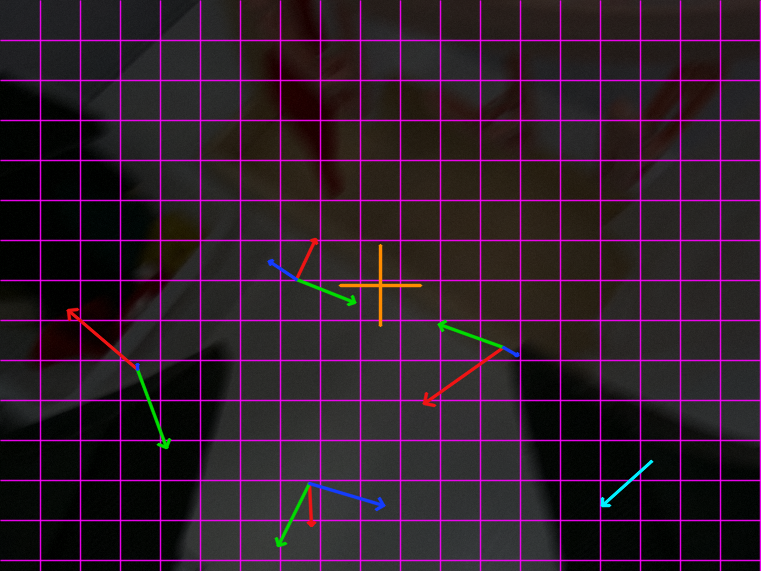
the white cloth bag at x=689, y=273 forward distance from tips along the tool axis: 7.1 inches
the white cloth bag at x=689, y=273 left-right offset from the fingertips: right by 10.5 inches
